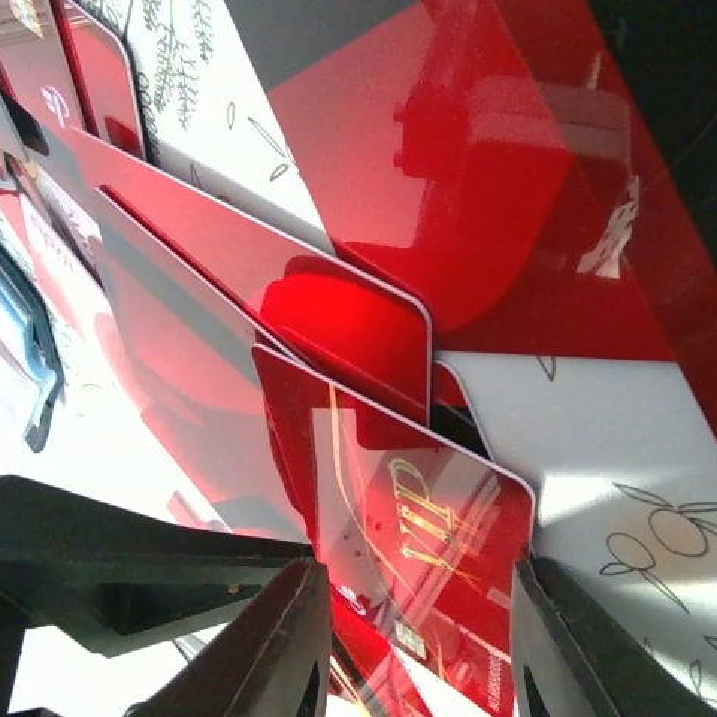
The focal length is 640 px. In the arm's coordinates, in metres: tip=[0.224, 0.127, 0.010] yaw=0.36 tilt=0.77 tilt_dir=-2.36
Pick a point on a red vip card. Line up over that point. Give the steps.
Red vip card: at (421, 514)
Spot straight below the gripper: (453, 569)
Error right in the picture: about -0.005 m
Error up in the picture: about 0.008 m
Picture right, in the arm's axes = (cos(yaw), sin(yaw)) = (cos(0.36), sin(0.36)) = (0.936, 0.352)
Picture up, in the arm's axes = (-sin(yaw), cos(yaw)) = (-0.352, 0.936)
Move = error right * picture right + error up * picture up = -0.005 * (0.936, 0.352) + 0.008 * (-0.352, 0.936) = (-0.007, 0.006) m
New position = tip + move = (0.224, 0.127) + (-0.007, 0.006) = (0.217, 0.133) m
Distance to move = sqrt((-0.007)^2 + 0.006^2) = 0.009 m
Lined up before moving (within 0.02 m)? 0.009 < 0.02, so yes
